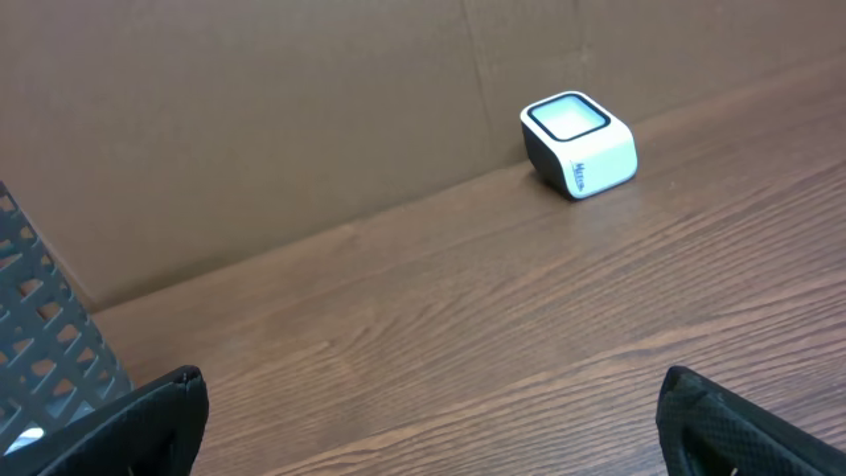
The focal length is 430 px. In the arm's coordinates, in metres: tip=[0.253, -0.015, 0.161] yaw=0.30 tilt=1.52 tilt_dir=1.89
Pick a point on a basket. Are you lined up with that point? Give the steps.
Basket: at (48, 347)
Going straight down, the gripper lands: below the image
Gap right in the image ≈ -0.272 m
Gap up in the image ≈ 0.141 m
Image right, in the arm's axes = (cos(yaw), sin(yaw)) = (cos(0.30), sin(0.30)) = (0.955, 0.296)
Image up, in the arm's axes = (-sin(yaw), cos(yaw)) = (-0.296, 0.955)
Move = gap right * image right + gap up * image up = -0.272 * (0.955, 0.296) + 0.141 * (-0.296, 0.955) = (-0.301, 0.054) m
Target = tip + move = (0.253, -0.015) + (-0.301, 0.054) = (-0.048, 0.039) m
Length of the move = sqrt((-0.301)^2 + 0.054^2) = 0.306 m
Lined up (within 0.02 m)? 0.306 >= 0.02, so no
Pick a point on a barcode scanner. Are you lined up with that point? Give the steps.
Barcode scanner: at (579, 143)
Going straight down, the gripper lands: below the image
Gap right in the image ≈ 0.145 m
Gap up in the image ≈ 0.399 m
Image right, in the arm's axes = (cos(yaw), sin(yaw)) = (cos(0.30), sin(0.30)) = (0.955, 0.296)
Image up, in the arm's axes = (-sin(yaw), cos(yaw)) = (-0.296, 0.955)
Move = gap right * image right + gap up * image up = 0.145 * (0.955, 0.296) + 0.399 * (-0.296, 0.955) = (0.020, 0.424) m
Target = tip + move = (0.253, -0.015) + (0.020, 0.424) = (0.273, 0.409) m
Length of the move = sqrt(0.020^2 + 0.424^2) = 0.424 m
Lined up (within 0.02 m)? 0.424 >= 0.02, so no
